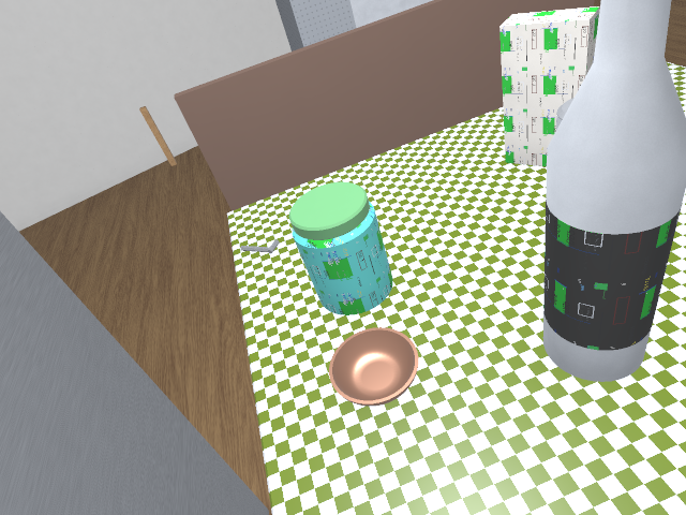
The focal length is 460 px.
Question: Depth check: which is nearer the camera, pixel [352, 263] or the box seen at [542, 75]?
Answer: pixel [352, 263]

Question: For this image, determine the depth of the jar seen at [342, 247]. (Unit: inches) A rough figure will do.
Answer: 16 inches

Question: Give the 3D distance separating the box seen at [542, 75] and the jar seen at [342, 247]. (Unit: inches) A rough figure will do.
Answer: 13 inches

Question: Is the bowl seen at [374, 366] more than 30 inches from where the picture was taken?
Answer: no

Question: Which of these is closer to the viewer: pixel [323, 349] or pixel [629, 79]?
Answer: pixel [629, 79]

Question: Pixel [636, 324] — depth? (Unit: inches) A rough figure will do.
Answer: 12 inches

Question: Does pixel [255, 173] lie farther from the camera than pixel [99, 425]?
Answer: yes

